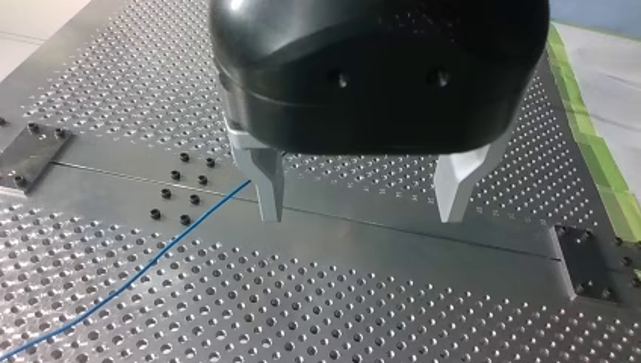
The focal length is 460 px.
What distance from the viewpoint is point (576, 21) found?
1.15 m

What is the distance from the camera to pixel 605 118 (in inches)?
29.93

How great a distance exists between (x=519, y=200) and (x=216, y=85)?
1.420 ft

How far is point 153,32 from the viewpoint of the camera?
0.71 meters

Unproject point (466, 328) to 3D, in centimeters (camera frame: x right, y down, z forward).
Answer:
(13.5, 12.8, 44.1)

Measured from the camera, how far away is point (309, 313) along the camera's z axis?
0.42 m

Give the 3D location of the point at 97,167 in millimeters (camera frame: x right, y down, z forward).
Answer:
(-249, -31, 504)

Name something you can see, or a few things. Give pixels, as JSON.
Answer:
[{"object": "blue cable", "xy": [144, 269]}]

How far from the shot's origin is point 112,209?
0.47m

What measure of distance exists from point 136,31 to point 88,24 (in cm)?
6.9

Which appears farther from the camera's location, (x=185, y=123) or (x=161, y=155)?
(x=185, y=123)

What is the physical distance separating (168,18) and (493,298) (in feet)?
2.09

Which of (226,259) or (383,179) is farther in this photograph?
(383,179)

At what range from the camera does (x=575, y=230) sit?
0.55 meters

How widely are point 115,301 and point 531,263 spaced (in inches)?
16.76

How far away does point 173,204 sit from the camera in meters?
0.49

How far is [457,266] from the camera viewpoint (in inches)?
19.33

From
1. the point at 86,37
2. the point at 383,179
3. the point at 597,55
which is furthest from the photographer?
the point at 597,55
